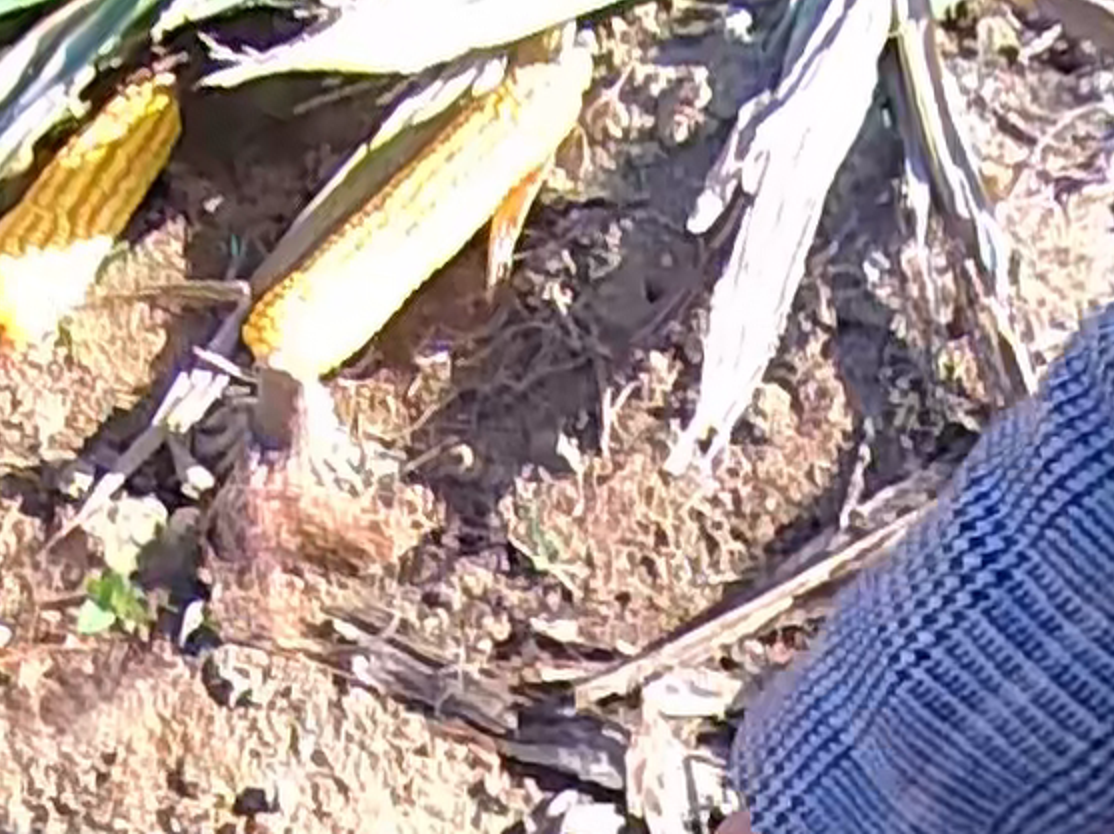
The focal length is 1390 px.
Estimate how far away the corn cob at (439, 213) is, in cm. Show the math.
Endpoints: (256, 366), (589, 55)
Actual span ≈ 23.9 cm
Span in the image = sqrt((589 - 256)^2 + (366 - 55)^2) = 456 px
Distance from the camera = focal length * actual span / span in the image = 1390 * 23.9 / 456 = 72.9 cm
